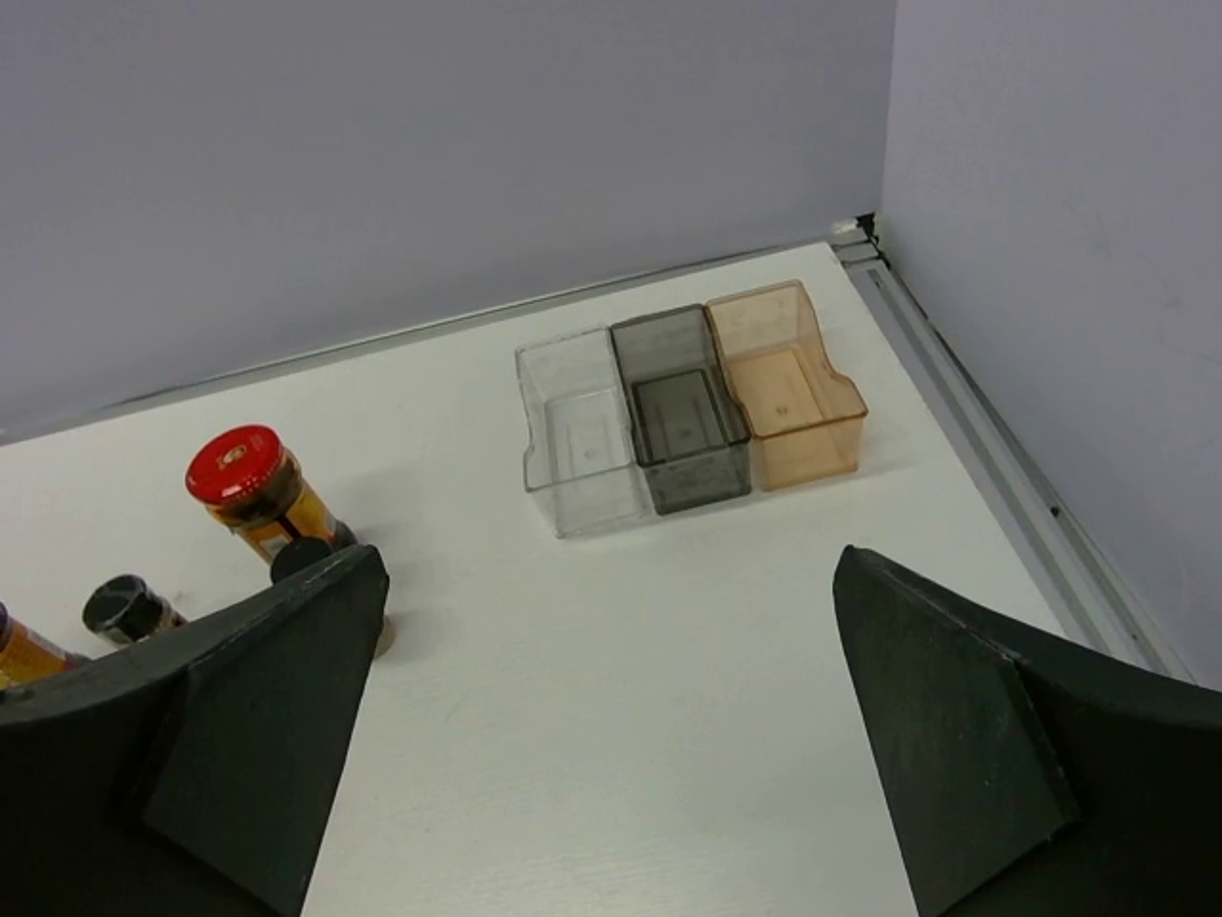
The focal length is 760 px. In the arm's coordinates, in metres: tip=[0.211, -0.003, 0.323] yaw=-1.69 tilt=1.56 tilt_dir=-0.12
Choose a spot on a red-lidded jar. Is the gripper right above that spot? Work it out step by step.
Red-lidded jar: pixel (258, 493)
Spot straight below the gripper: (730, 894)
Gap right in the image ≈ -0.273 m
Gap up in the image ≈ 0.214 m
Image right, in the arm's axes = (cos(yaw), sin(yaw)) = (cos(-1.69), sin(-1.69)) = (-0.119, -0.993)
Image up, in the arm's axes = (-sin(yaw), cos(yaw)) = (0.993, -0.119)
Move = gap right × image right + gap up × image up = -0.273 × (-0.119, -0.993) + 0.214 × (0.993, -0.119) = (0.245, 0.246) m
Target = tip + move = (0.211, -0.003) + (0.245, 0.246) = (0.456, 0.243) m
Distance to move = √(0.245² + 0.246²) = 0.347 m
Lined up (within 0.02 m)? 0.347 ≥ 0.02, so no
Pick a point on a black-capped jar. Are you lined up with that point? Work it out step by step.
Black-capped jar: pixel (130, 608)
Spot straight below the gripper: (730, 894)
Gap right in the image ≈ -0.352 m
Gap up in the image ≈ 0.148 m
Image right, in the arm's axes = (cos(yaw), sin(yaw)) = (cos(-1.69), sin(-1.69)) = (-0.119, -0.993)
Image up, in the arm's axes = (-sin(yaw), cos(yaw)) = (0.993, -0.119)
Move = gap right × image right + gap up × image up = -0.352 × (-0.119, -0.993) + 0.148 × (0.993, -0.119) = (0.189, 0.332) m
Target = tip + move = (0.211, -0.003) + (0.189, 0.332) = (0.400, 0.329) m
Distance to move = √(0.189² + 0.332²) = 0.382 m
Lined up (within 0.02 m)? 0.382 ≥ 0.02, so no
